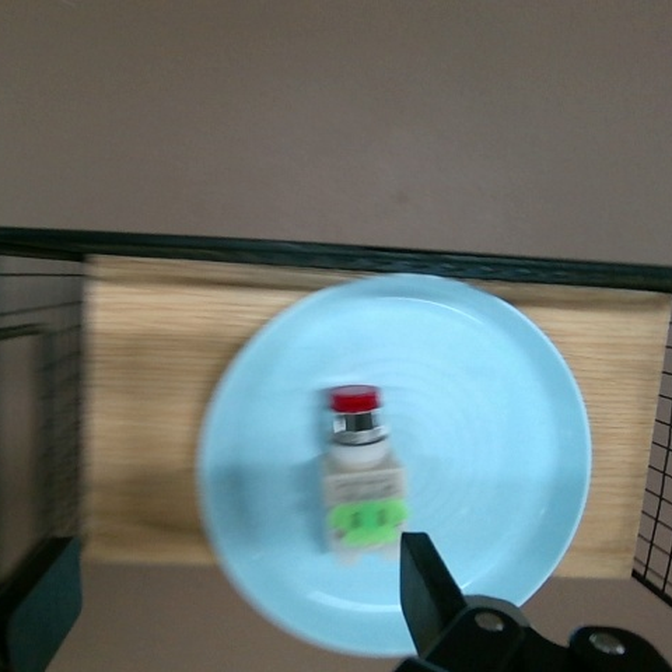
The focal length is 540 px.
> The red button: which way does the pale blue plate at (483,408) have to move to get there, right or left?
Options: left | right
left
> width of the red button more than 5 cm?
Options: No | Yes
No
